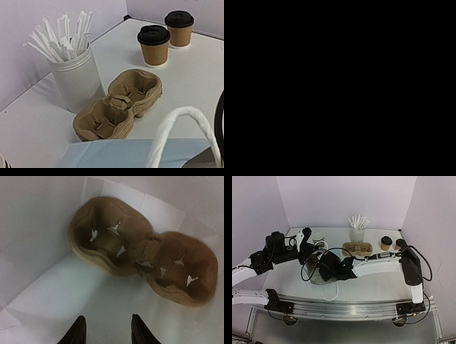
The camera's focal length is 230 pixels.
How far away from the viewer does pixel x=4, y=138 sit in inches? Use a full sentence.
The depth of pixel x=4, y=138 is 21.4 inches.
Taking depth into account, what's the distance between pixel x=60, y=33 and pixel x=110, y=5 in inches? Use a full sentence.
A string stretched from pixel x=60, y=33 to pixel x=110, y=5 would measure 16.2 inches.
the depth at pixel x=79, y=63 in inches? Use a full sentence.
From the lens, pixel x=79, y=63 is about 18.7 inches away.
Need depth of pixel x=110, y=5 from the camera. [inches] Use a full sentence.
Pixel x=110, y=5 lies at roughly 34.5 inches from the camera.
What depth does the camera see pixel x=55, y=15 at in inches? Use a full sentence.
From where the picture was taken, pixel x=55, y=15 is about 27.8 inches away.
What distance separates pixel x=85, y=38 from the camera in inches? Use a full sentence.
The scene depth at pixel x=85, y=38 is 17.4 inches.
